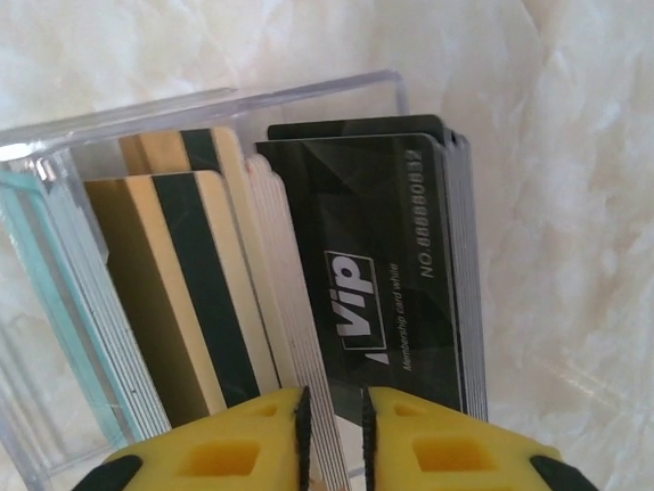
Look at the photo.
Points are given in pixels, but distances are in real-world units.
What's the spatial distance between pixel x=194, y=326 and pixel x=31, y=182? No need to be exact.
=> 0.04 m
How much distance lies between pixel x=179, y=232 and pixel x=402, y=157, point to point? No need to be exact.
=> 0.05 m
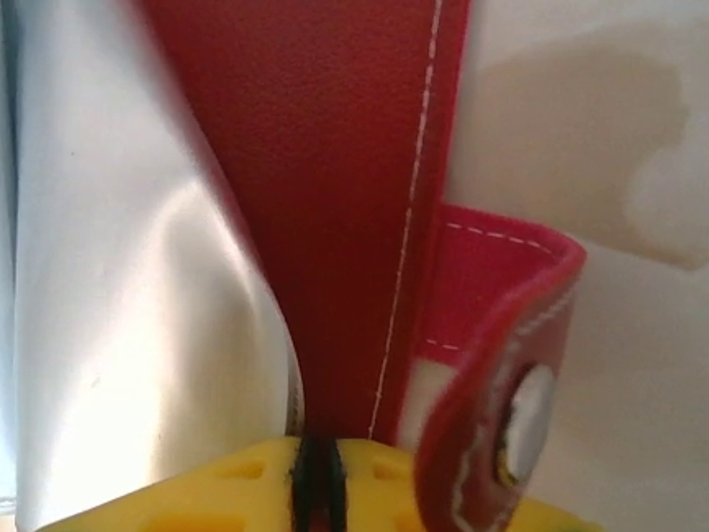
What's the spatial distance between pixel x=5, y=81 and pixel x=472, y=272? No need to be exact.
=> 0.07 m
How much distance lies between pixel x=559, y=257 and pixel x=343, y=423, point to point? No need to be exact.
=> 0.04 m
